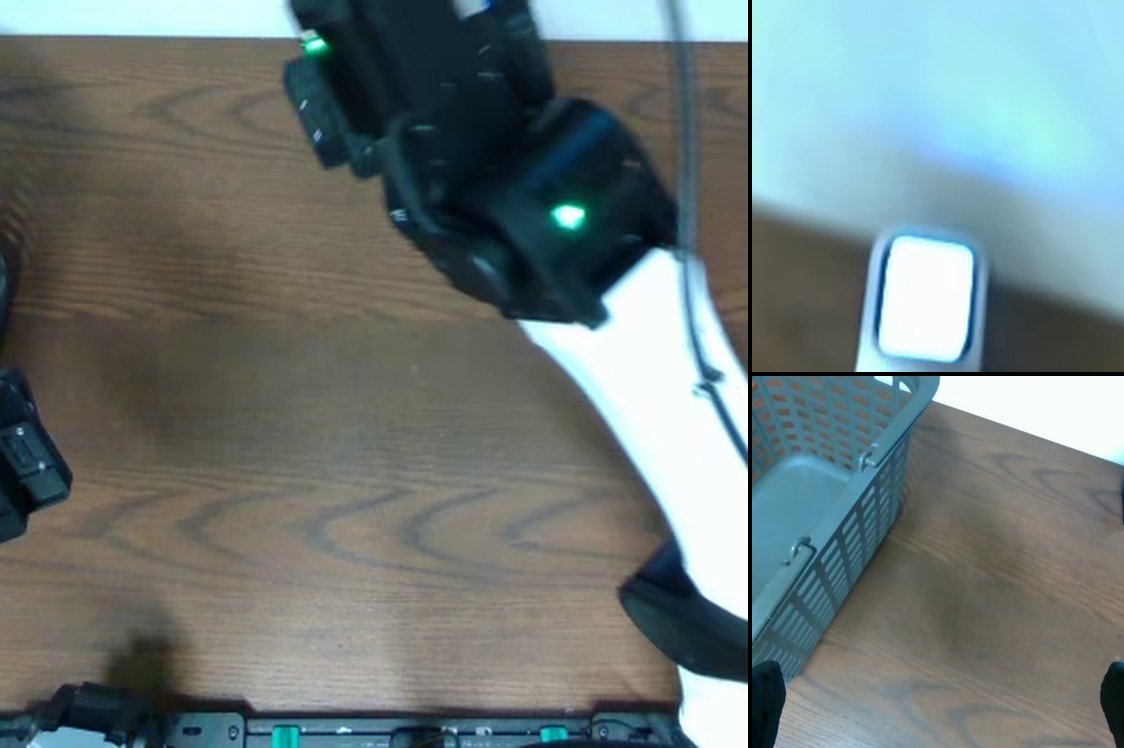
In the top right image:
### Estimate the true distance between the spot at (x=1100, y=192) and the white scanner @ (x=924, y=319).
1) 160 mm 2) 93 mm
1

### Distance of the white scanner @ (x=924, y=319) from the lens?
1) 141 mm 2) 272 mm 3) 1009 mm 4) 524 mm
4

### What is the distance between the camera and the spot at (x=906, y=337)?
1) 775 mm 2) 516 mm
2

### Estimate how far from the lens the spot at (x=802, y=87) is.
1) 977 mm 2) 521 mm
2

